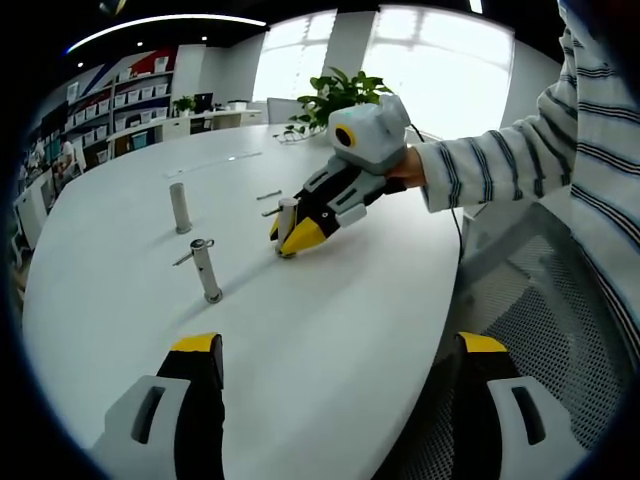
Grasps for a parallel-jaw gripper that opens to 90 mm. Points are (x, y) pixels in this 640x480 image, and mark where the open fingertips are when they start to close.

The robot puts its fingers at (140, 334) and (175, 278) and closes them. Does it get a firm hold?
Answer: No

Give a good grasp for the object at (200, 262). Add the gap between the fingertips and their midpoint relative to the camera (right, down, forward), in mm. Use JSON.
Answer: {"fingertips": [[187, 269], [225, 270]], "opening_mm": 37, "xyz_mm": [-109, 21, 155]}

